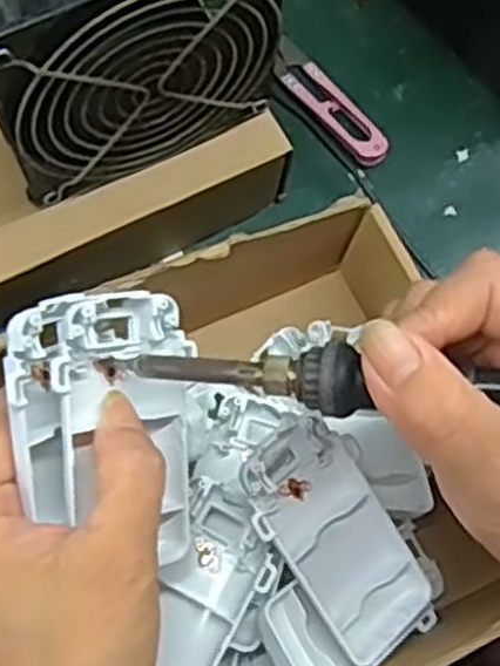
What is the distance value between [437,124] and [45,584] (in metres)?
0.333

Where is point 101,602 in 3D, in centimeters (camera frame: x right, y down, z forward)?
(-4.4, 7.9, 25.5)

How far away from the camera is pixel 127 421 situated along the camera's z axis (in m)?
0.284

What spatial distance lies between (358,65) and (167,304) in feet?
0.834

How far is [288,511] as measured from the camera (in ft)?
1.115

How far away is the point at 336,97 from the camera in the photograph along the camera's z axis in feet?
1.551

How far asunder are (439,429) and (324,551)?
11.8 centimetres

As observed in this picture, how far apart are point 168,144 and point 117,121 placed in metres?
0.042

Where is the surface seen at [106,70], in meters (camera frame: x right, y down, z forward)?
(-0.054, -0.098, 0.321)

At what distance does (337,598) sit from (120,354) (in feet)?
0.436

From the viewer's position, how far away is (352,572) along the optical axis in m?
0.347

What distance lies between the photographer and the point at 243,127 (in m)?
0.409

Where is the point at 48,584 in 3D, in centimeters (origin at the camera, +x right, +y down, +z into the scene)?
(-5.9, 7.4, 25.5)

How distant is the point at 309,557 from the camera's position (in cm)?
34.2

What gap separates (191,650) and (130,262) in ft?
0.609

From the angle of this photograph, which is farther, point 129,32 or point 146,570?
point 129,32

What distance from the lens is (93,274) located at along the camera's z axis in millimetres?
417

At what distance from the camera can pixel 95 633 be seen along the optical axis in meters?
0.255

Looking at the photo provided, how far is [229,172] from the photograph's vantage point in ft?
1.324
